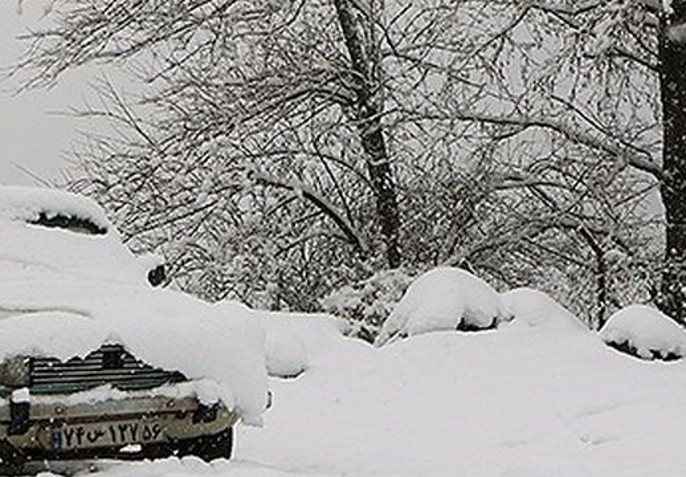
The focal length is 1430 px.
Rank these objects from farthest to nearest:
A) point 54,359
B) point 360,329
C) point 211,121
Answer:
point 211,121
point 360,329
point 54,359

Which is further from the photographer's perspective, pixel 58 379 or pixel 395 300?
pixel 395 300

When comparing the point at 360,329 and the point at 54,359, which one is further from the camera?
the point at 360,329

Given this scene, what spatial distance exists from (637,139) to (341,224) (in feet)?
14.2

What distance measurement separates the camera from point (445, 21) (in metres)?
18.0

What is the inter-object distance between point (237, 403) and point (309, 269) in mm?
11948

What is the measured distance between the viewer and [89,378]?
26.6ft

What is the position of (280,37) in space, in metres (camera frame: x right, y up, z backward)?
(-0.85, 2.72, -19.34)

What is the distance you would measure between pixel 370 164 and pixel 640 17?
4.26 m

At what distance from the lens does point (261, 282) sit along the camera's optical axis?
20.1 meters

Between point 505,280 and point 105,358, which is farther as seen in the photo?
point 505,280

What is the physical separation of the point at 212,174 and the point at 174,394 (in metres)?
10.9

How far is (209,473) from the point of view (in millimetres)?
7976

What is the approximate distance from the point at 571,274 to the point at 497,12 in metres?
4.52

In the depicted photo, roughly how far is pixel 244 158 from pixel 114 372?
36.8 feet

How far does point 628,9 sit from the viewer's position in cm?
1698

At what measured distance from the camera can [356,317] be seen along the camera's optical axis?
58.8ft

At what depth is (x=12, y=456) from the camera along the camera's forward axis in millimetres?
8045

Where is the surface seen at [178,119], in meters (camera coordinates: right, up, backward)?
(-2.27, 1.63, -19.64)

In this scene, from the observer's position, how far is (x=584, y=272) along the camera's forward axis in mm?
20365

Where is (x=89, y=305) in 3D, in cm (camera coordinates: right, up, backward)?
(-152, -40, -862)

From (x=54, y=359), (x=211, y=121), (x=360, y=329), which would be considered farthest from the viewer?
(x=211, y=121)

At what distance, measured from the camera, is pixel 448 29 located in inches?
710
